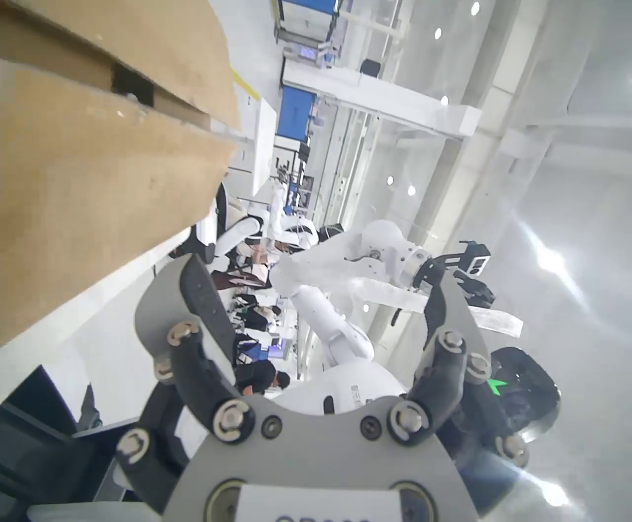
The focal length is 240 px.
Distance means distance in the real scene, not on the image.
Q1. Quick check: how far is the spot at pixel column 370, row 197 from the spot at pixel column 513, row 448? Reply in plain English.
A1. ~23.2 feet

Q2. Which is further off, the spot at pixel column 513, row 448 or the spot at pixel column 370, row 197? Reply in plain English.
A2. The spot at pixel column 370, row 197.

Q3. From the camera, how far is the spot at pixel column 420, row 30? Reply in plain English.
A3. I'd estimate 14.6 feet.

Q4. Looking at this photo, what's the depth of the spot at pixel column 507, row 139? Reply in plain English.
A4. Its depth is about 14.3 feet.

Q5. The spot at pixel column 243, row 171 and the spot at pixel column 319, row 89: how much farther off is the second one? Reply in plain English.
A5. About 6.3 feet further away.

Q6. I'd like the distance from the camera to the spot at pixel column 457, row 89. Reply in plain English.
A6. The depth is 14.8 feet.

